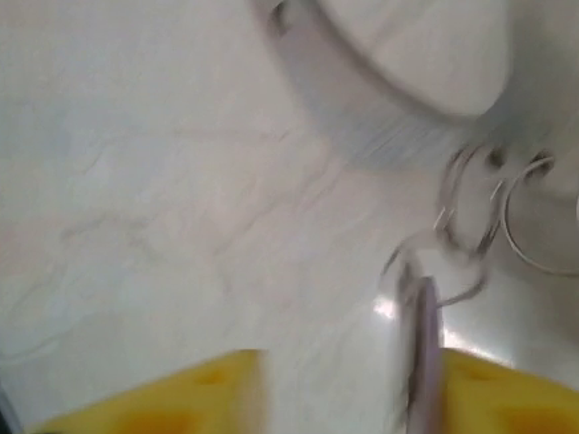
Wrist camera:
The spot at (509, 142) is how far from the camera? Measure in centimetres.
10.5 centimetres
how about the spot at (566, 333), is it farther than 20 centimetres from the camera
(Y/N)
N
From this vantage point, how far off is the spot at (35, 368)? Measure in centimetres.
36.2 centimetres
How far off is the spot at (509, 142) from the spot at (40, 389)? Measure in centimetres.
34.9 centimetres
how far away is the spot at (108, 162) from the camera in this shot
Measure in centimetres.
24.7 centimetres
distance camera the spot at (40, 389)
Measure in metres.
0.358 metres
